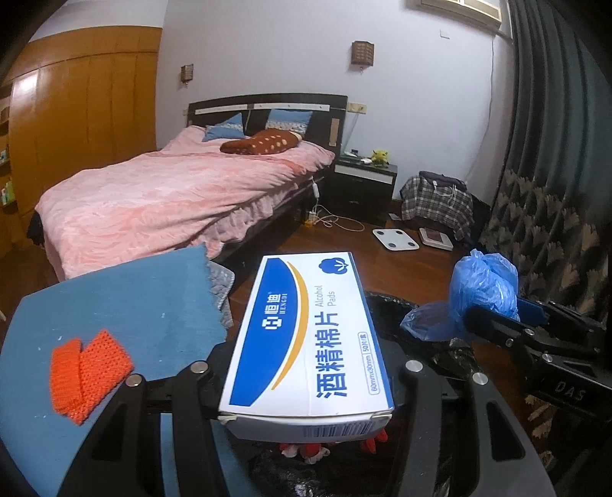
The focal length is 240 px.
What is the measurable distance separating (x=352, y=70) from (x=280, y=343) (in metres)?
2.247

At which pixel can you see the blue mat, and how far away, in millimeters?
(134, 306), 325 millimeters

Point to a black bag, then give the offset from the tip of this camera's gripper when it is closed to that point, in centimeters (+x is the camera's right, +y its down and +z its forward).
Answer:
(386, 301), offset (13.5, 3.4, 24.0)

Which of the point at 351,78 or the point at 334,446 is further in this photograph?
the point at 351,78

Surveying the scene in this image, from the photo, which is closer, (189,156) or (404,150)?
(189,156)

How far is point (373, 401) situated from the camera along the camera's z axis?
0.062 metres

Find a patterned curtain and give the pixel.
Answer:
(555,237)

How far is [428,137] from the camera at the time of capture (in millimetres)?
1587

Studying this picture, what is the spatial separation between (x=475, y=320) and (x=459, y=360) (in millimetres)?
205

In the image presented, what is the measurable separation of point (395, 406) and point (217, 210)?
89.1 centimetres

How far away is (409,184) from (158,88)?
138.44 inches

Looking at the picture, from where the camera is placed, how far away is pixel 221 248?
0.918 m

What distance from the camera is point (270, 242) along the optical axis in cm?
130.0

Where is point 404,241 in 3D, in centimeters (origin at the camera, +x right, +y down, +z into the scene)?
(72.8, -13.8, 161.9)

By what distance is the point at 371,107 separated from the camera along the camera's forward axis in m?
1.645

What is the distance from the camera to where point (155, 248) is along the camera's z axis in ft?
1.958

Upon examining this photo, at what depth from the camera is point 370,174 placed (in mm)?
1623

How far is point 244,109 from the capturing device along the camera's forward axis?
6.488 ft

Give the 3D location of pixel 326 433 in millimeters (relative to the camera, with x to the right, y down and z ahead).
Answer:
(7, 57, 62)

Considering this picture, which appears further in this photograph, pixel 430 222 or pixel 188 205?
pixel 430 222
